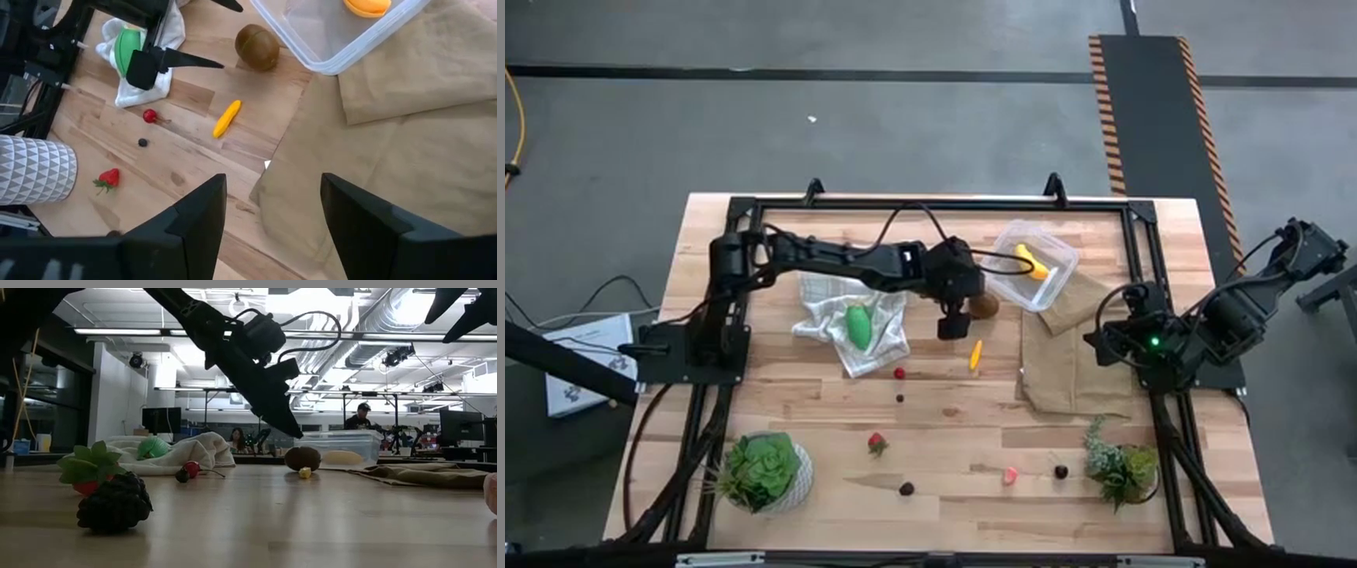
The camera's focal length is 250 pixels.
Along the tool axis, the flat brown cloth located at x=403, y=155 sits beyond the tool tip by fifteen centimetres.
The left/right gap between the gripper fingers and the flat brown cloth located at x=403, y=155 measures fifteen centimetres to the right.
